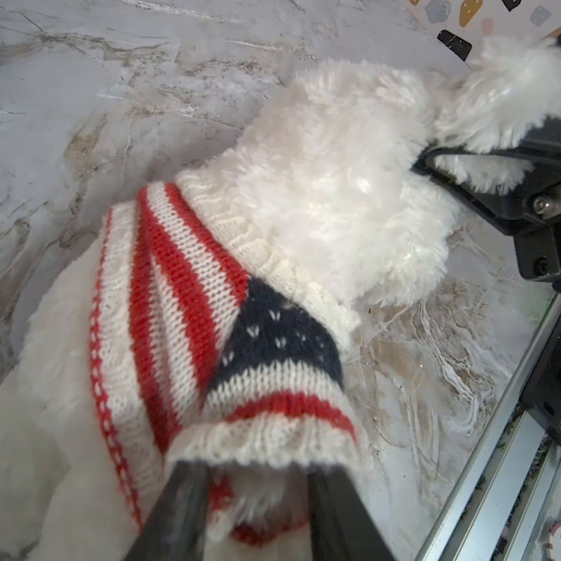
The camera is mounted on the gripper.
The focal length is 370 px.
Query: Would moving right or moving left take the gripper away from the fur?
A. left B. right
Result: A
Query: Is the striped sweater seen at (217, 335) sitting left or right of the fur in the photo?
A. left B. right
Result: A
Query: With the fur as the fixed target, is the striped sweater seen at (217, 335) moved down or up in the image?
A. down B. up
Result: B
